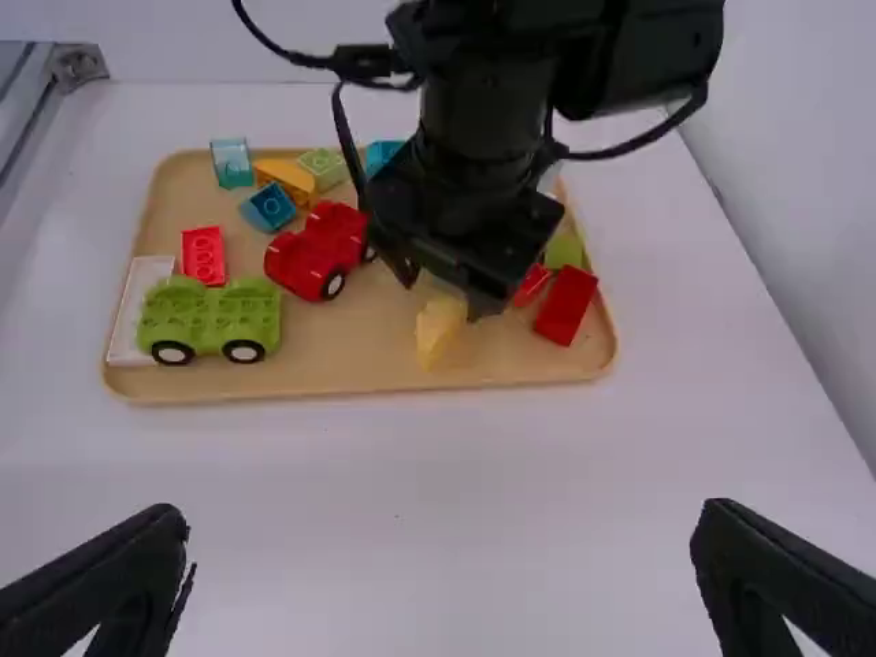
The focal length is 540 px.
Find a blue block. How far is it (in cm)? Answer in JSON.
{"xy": [267, 207], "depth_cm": 46.0}
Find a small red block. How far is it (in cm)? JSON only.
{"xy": [203, 256], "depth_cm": 43.2}
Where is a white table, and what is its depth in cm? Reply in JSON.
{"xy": [452, 529], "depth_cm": 34.1}
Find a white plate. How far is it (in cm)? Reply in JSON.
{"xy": [127, 318], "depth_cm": 39.3}
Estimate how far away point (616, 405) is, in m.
0.403
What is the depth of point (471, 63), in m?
0.201
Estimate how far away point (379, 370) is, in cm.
39.8
